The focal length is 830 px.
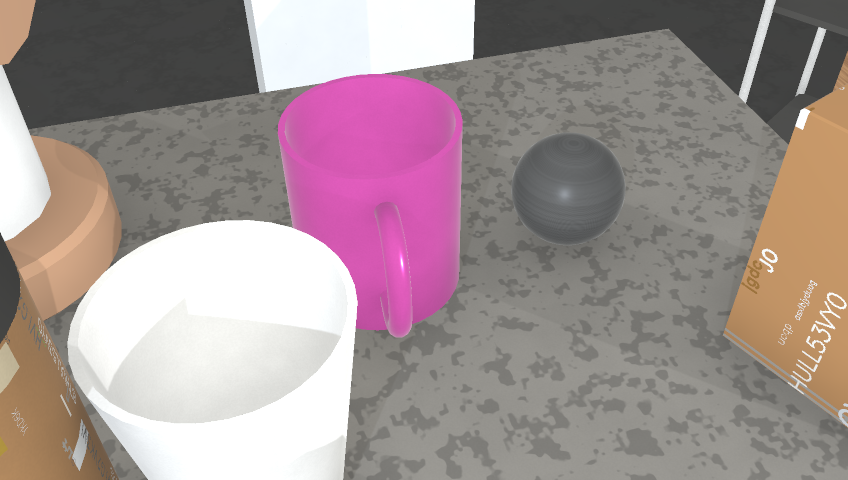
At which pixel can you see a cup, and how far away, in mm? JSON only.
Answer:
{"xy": [222, 353], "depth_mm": 319}

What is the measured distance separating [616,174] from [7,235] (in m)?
0.292

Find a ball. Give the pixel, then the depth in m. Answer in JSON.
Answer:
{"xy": [568, 188], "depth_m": 0.397}

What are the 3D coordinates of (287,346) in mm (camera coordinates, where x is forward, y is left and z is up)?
(318, 52, -41)

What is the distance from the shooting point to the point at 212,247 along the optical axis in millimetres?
293

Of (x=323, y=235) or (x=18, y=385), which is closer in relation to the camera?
(x=18, y=385)

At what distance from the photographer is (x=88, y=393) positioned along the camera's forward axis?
236 mm

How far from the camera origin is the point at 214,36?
1.937 m

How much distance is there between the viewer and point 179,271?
0.292 meters

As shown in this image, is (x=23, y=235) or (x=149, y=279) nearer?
(x=149, y=279)

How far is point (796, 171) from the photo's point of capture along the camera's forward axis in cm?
31.7

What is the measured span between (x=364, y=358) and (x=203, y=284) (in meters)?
0.104

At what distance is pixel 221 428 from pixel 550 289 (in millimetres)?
222

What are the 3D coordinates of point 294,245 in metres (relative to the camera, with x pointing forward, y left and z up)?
(0.287, 0.045, -0.002)

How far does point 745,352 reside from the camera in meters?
0.381

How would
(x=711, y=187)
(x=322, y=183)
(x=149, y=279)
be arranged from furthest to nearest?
(x=711, y=187), (x=322, y=183), (x=149, y=279)

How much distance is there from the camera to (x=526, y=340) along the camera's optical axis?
38.8cm

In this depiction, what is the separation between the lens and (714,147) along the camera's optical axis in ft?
1.634

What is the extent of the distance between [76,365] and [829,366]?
288 millimetres
